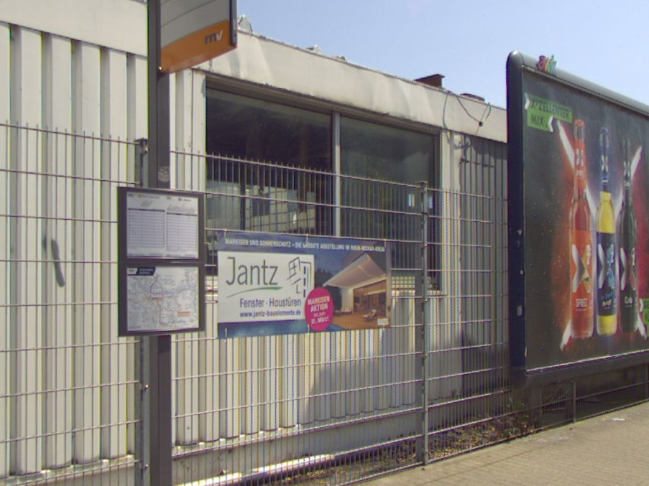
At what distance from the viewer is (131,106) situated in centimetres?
378

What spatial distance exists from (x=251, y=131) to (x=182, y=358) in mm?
2826

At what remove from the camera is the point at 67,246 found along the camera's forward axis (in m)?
3.87

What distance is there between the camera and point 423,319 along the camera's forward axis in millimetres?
5497

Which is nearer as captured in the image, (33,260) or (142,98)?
(33,260)

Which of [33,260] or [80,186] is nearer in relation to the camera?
[33,260]

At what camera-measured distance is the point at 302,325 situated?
450 centimetres

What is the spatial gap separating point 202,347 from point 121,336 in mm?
1341

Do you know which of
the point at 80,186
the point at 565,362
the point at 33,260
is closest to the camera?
the point at 33,260

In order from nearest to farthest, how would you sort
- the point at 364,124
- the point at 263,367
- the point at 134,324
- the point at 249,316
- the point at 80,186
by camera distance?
the point at 134,324 < the point at 80,186 < the point at 249,316 < the point at 263,367 < the point at 364,124

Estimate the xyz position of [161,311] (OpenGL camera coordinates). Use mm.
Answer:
(-774, -310, -3295)

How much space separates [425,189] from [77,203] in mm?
2742

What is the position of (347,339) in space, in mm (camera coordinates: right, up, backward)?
(163, -731, -5643)

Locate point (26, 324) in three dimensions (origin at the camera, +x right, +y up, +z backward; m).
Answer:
(-1.62, -0.42, -3.69)

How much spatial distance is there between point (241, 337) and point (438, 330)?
8.28 ft

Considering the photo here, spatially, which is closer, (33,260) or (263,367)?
(33,260)

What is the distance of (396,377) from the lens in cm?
608

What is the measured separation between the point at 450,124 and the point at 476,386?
2326 millimetres

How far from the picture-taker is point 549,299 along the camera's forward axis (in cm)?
679

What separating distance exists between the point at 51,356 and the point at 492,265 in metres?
4.54

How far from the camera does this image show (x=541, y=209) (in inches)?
266

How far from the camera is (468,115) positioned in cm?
701

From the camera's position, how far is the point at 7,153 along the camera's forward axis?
3542 mm
